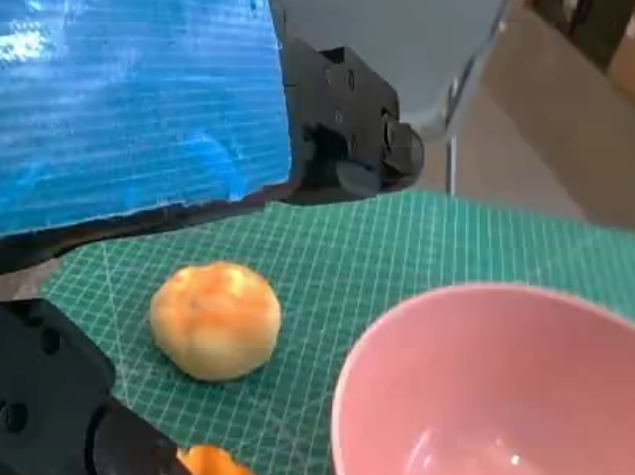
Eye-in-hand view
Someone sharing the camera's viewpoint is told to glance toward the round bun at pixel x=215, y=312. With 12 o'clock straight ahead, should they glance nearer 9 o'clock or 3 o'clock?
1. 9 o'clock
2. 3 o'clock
1
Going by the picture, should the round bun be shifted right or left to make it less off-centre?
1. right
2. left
1
